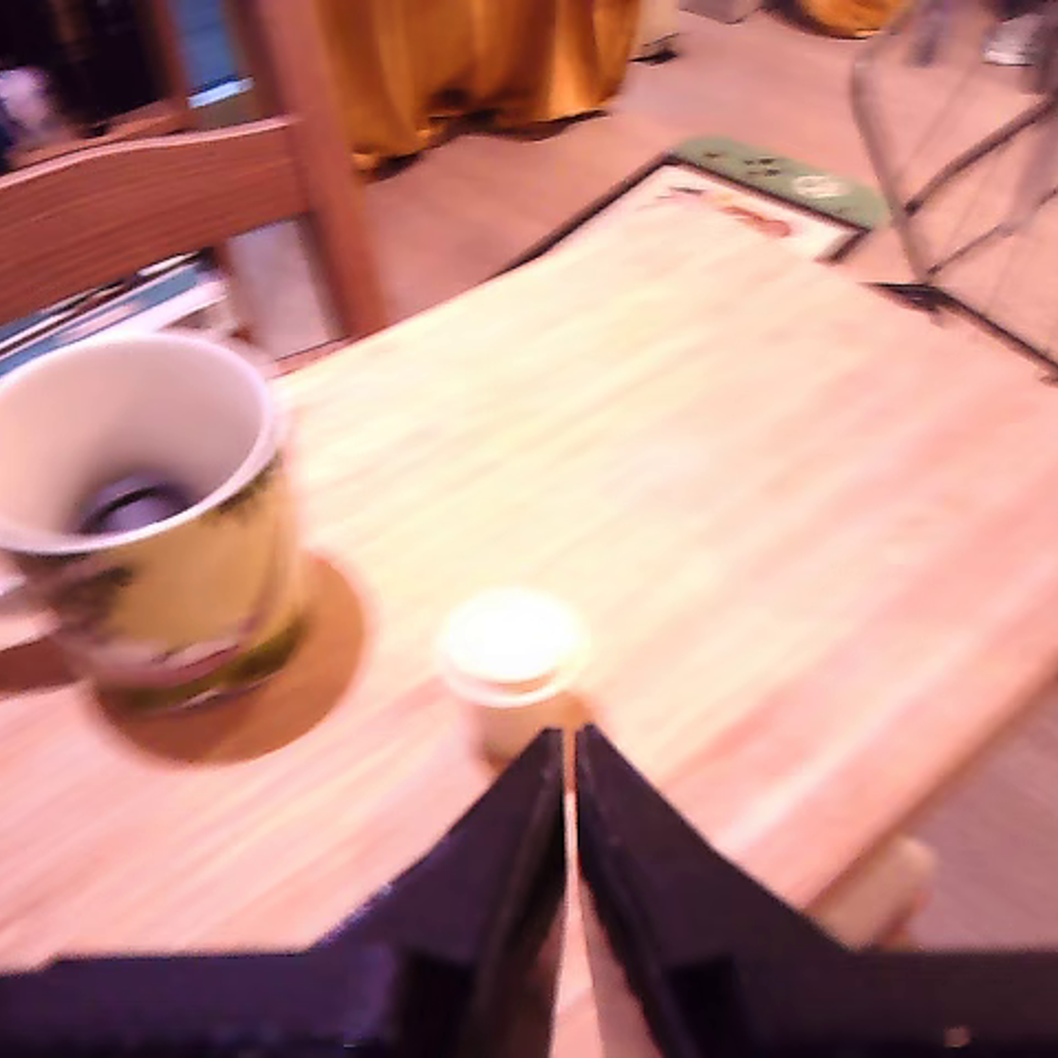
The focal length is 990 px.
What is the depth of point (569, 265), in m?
0.44
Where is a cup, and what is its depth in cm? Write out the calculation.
Position in the image: (179, 607)
Endpoints: (56, 625), (210, 339)
Span in the image = √((210 − 56)² + (625 − 339)²) = 325 px
True span ≈ 8.8 cm
Depth = focal length × true span ÷ span in the image = 990 × 8.8 ÷ 325 = 26.8 cm
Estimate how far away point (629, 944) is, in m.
0.08
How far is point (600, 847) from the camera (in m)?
0.10
